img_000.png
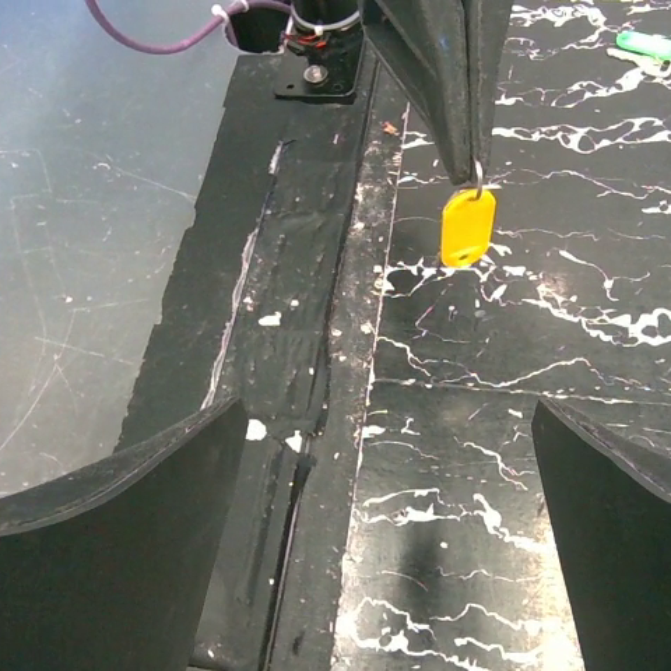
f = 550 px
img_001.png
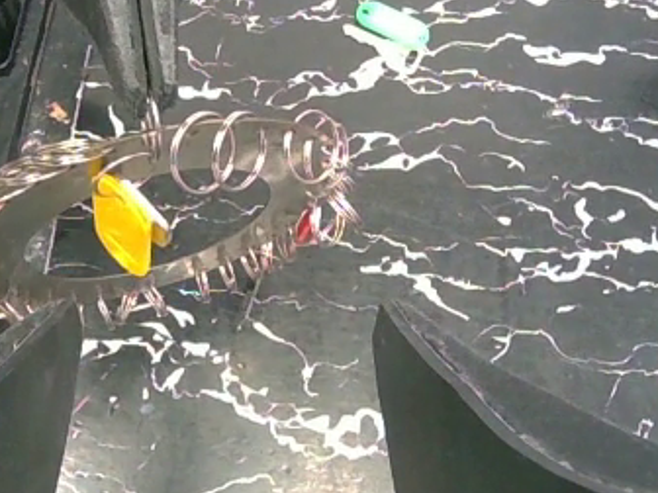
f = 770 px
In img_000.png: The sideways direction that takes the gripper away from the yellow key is left.
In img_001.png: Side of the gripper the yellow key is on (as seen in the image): left
